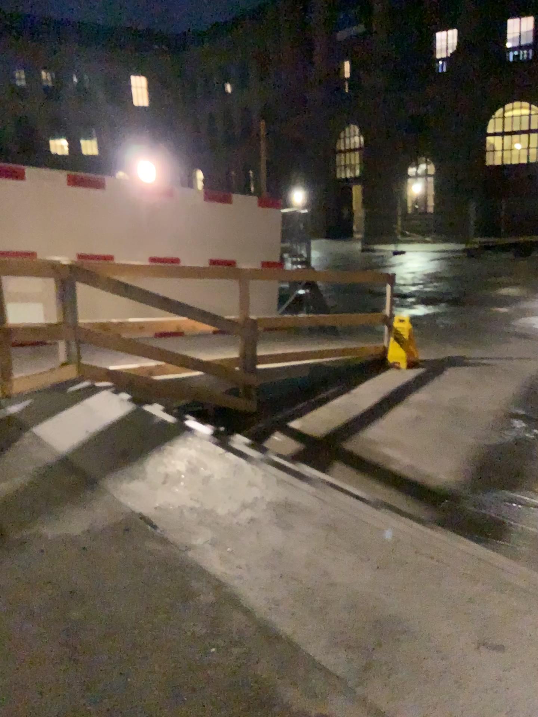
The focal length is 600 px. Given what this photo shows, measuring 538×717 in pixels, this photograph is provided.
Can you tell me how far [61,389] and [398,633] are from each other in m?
3.54

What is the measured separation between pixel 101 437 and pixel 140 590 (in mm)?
1676

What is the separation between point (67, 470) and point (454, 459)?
3137 mm

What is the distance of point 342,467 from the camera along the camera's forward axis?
478 cm

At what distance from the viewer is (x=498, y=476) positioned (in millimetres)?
4668

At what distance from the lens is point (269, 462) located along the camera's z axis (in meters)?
3.34

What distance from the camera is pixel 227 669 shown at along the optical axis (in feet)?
5.86

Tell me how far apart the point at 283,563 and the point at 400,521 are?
724 millimetres

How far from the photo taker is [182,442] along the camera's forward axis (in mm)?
3578

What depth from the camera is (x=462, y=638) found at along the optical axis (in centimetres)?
186

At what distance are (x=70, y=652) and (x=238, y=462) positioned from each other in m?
1.45

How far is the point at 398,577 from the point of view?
7.08ft

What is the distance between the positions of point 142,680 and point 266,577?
0.58m

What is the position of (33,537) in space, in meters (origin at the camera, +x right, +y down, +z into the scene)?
(-1.02, 0.81, 2.60)

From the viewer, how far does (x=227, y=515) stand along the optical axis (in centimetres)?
266

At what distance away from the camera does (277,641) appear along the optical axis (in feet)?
6.18

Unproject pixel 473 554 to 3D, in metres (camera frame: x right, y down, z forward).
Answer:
(0.83, 0.83, 2.44)

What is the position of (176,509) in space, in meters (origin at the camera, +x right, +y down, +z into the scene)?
(-0.42, 0.73, 2.75)
